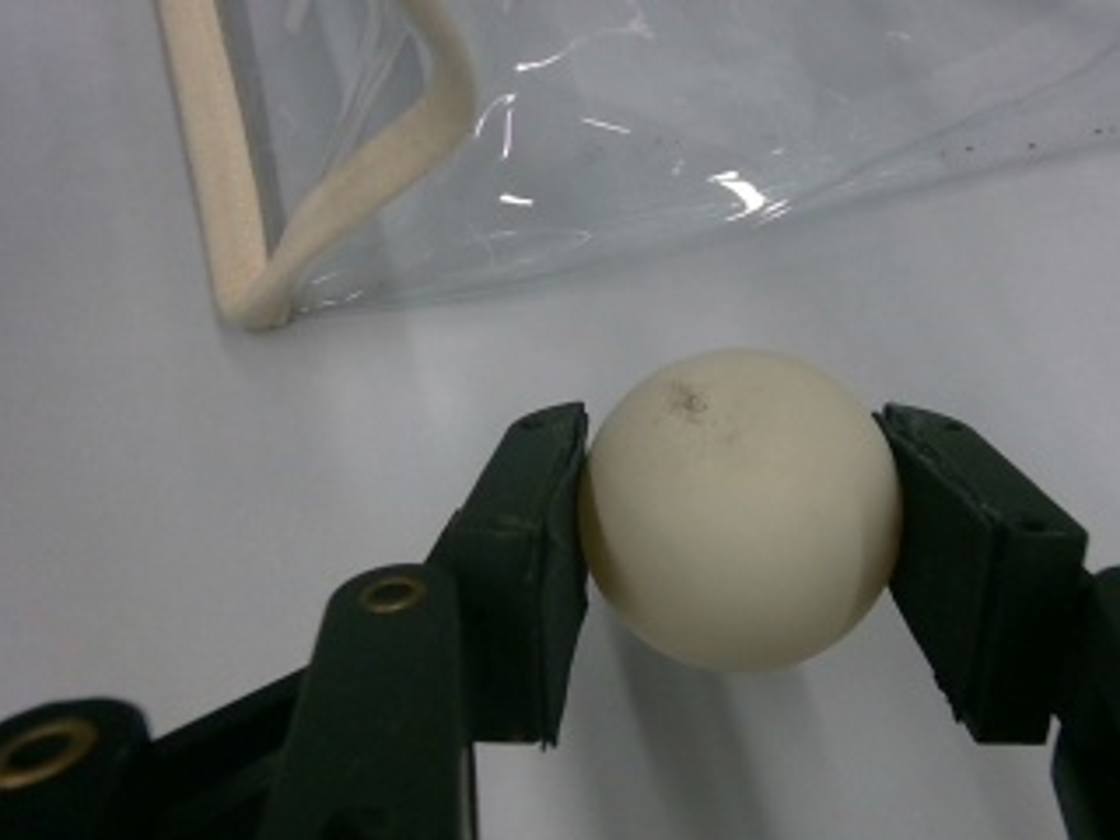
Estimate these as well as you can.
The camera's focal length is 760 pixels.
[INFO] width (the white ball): 0.03 m
